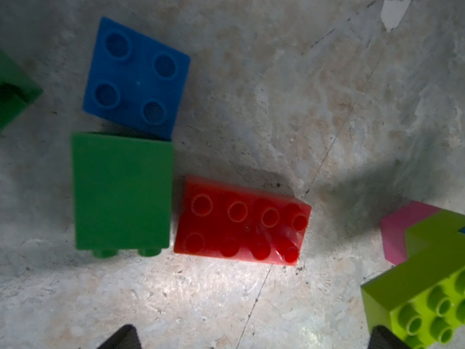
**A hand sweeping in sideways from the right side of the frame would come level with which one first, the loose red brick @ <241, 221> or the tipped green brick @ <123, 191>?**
the loose red brick

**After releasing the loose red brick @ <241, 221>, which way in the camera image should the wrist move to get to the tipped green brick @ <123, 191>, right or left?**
left

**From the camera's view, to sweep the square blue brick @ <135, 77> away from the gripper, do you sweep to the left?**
yes

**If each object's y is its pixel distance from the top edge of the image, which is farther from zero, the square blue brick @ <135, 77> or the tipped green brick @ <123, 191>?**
the tipped green brick

